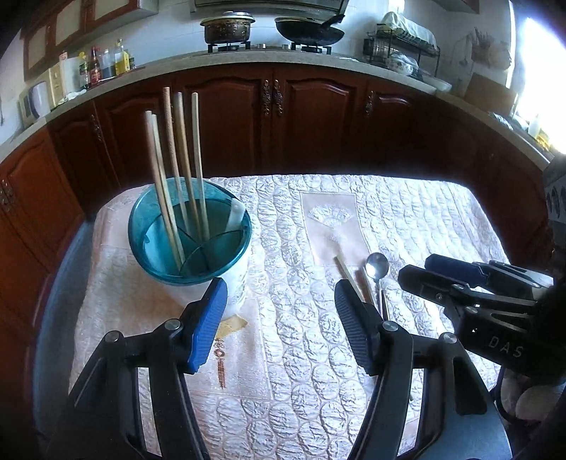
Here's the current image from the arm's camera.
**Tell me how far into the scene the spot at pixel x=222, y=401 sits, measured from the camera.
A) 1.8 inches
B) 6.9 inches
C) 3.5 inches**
B

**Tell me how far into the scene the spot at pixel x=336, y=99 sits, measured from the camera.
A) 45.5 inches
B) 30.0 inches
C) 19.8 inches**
B

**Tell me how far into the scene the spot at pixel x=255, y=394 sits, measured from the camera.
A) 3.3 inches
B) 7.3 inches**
B

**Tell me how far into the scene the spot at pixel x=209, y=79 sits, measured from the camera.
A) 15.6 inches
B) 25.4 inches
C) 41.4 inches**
B

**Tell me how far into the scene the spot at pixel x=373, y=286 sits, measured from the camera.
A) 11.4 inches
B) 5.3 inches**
A

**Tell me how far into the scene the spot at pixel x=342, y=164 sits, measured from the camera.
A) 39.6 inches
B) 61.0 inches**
A

